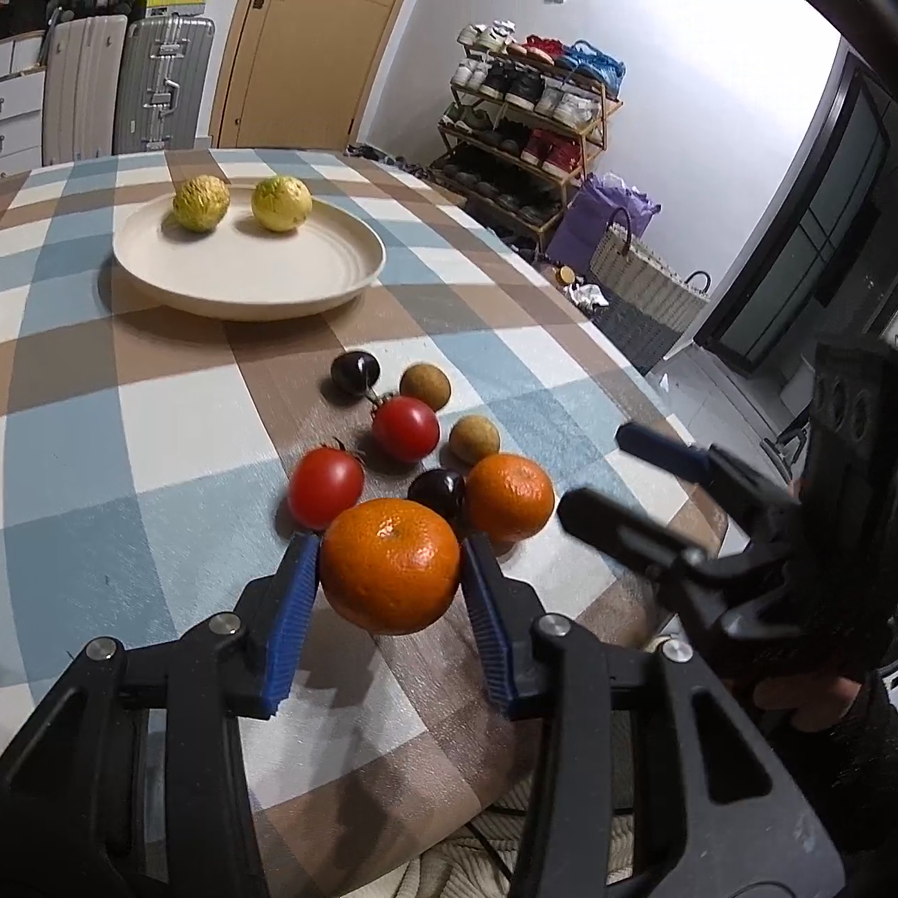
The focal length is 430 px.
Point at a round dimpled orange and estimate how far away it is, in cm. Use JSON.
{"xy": [390, 567], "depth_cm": 10.6}
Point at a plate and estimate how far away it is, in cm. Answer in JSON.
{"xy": [249, 263], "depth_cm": 27.6}
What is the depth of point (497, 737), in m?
0.129
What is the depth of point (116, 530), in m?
0.139
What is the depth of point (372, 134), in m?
2.129
